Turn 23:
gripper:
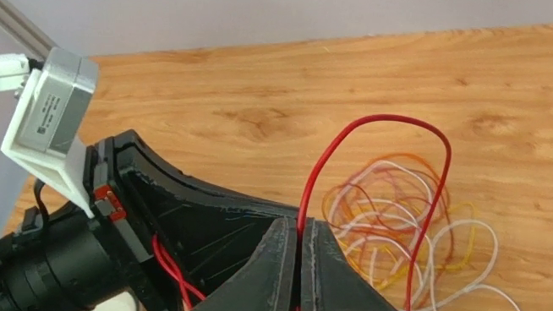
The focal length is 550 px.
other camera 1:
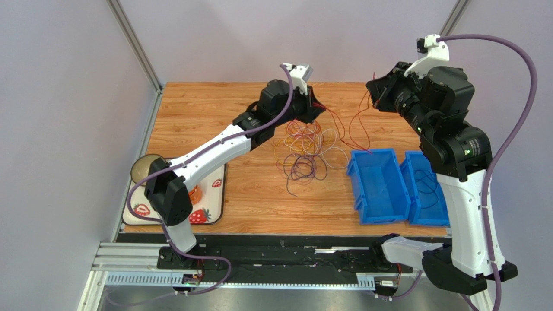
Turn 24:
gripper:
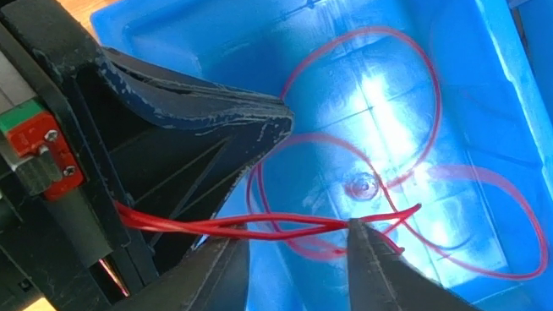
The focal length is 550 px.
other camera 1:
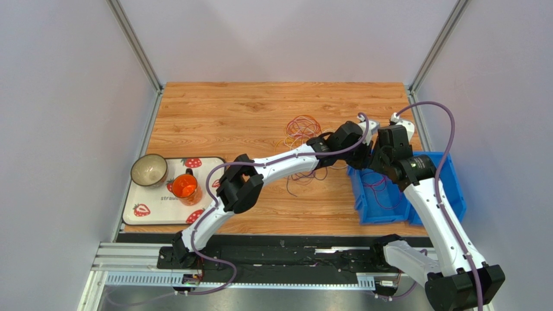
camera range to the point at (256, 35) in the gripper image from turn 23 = 86.8 centimetres
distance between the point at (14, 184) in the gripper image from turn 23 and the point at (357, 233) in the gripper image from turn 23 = 65.0 centimetres
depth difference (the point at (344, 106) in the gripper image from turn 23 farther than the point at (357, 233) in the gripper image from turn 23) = 10.3 centimetres
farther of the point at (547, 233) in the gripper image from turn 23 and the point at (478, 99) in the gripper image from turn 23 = the point at (478, 99) in the gripper image from turn 23
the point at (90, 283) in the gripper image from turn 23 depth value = 29.3 centimetres
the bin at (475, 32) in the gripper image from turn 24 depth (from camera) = 22.2 centimetres
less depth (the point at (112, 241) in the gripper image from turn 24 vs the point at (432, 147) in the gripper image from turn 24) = the point at (112, 241) in the gripper image from turn 24
